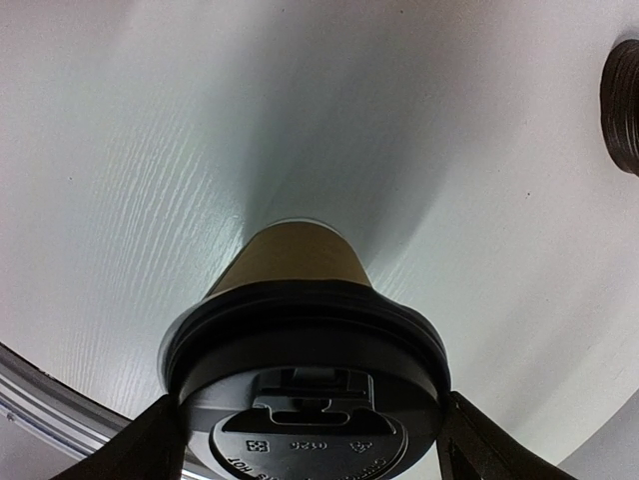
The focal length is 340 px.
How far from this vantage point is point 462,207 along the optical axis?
0.570 ft

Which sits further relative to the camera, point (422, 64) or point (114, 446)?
point (422, 64)

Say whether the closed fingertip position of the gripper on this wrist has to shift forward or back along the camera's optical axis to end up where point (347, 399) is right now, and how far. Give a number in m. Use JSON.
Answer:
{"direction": "back", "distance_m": 0.022}

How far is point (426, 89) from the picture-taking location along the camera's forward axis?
0.491 feet

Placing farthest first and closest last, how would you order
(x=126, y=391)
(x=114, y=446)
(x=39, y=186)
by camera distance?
(x=126, y=391) → (x=39, y=186) → (x=114, y=446)

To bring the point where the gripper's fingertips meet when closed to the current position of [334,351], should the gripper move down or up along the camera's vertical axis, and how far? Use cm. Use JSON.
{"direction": "up", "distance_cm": 2.8}

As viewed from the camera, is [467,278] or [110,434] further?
[110,434]

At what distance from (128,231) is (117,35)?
10.8 centimetres

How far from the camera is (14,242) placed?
0.177 metres

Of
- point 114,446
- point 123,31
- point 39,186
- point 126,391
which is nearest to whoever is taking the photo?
point 114,446

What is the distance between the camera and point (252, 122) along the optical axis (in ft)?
0.510

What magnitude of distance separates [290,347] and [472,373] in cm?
21.1

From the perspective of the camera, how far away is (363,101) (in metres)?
0.152

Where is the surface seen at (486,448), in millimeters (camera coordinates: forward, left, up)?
(61, -40, -47)

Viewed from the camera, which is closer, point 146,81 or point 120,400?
point 146,81

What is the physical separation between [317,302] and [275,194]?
0.101 metres

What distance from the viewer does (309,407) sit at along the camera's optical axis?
0.076 meters

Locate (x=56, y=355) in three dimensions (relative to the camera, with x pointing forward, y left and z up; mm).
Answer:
(217, 210, -94)

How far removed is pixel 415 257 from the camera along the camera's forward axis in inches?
7.28

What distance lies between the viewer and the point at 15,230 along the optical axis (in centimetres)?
17.3

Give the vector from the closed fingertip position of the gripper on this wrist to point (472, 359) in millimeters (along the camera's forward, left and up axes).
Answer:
(126, -116, -33)

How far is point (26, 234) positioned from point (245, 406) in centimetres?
20.7

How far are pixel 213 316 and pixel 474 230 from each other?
0.155 meters

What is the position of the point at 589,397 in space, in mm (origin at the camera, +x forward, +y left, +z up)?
(258, -297, -168)

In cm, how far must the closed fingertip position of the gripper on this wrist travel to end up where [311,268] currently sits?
5.0

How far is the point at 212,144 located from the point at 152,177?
0.038m

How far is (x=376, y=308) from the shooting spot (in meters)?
0.080
